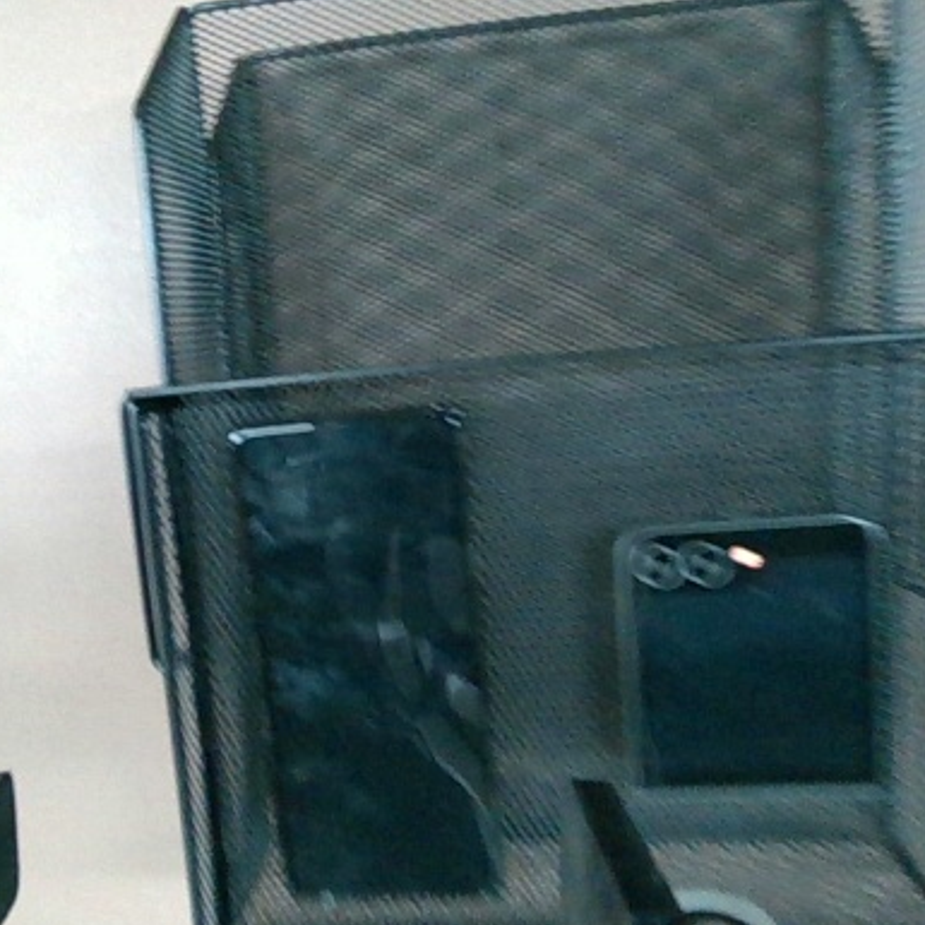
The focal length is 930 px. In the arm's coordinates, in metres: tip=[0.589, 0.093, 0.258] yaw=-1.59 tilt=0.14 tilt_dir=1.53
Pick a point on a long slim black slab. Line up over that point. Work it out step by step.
Long slim black slab: pixel (363, 654)
Going straight down, the gripper lands at: (378, 608)
Error right in the picture ≈ -0.005 m
Error up in the picture ≈ -0.015 m
Picture right, in the arm's axes = (cos(yaw), sin(yaw)) = (cos(-1.59), sin(-1.59)) = (-0.019, -1.000)
Picture up, in the arm's axes = (-sin(yaw), cos(yaw)) = (1.000, -0.019)
Move = error right × picture right + error up × picture up = -0.005 × (-0.019, -1.000) + (-0.015) × (1.000, -0.019) = (-0.015, 0.005) m
Goal = tip + move = (0.589, 0.093) + (-0.015, 0.005) = (0.574, 0.098) m
Length of the move = √((-0.015)² + 0.005²) = 0.016 m
Lined up already (within 0.02 m)? 0.016 < 0.02, so yes
